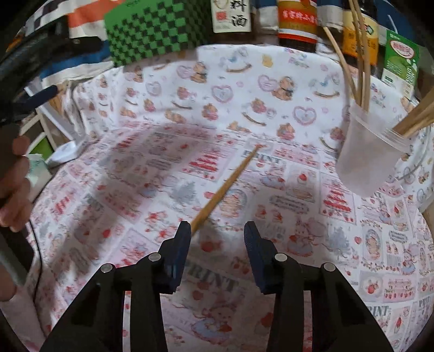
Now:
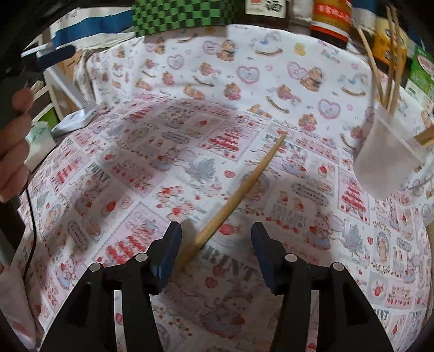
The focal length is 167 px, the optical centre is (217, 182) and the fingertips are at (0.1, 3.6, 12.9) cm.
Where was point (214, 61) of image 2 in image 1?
[189, 84]
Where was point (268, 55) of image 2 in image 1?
[238, 72]
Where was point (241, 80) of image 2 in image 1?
[216, 100]
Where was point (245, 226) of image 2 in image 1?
[225, 242]
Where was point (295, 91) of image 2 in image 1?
[268, 103]
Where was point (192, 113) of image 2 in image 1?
[174, 138]
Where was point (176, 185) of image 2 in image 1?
[162, 210]
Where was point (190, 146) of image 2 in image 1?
[173, 171]
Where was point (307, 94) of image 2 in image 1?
[281, 104]
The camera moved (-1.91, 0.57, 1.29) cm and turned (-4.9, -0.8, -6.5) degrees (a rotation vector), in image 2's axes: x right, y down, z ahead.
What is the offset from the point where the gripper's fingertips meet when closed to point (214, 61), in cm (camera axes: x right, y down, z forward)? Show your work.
Same point in image 1: (189, 84)
Lens distortion: too large to triangulate
Estimated depth ≈ 21.5 cm
Right of the camera ≈ -0.4 cm
Down from the camera ≈ -19.5 cm
Offset = (right, down, depth) − fingertips = (-0.4, -19.5, 21.5) − (0.1, 3.6, 12.9) = (-0.5, -23.1, 8.6) cm
Would closing now pinch that exact spot? no
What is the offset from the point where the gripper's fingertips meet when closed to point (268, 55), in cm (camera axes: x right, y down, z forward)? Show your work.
Same point in image 1: (238, 72)
Lens distortion: too large to triangulate
Estimated depth ≈ 17.4 cm
Right of the camera ≈ 7.2 cm
Down from the camera ≈ -17.8 cm
Offset = (right, down, depth) − fingertips = (7.2, -17.8, 17.4) − (0.1, 3.6, 12.9) = (7.1, -21.4, 4.5) cm
Would closing now pinch that exact spot? no
